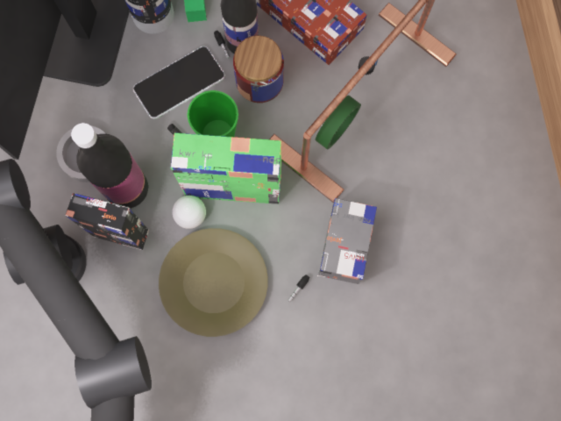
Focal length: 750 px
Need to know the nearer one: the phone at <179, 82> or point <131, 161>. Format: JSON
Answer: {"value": "point <131, 161>"}
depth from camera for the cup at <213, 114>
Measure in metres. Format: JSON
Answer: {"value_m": 1.33}
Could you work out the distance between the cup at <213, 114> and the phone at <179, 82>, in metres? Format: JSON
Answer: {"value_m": 0.09}
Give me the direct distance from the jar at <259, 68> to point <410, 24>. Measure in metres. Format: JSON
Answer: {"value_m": 0.32}
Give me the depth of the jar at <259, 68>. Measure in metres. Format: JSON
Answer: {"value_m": 1.26}
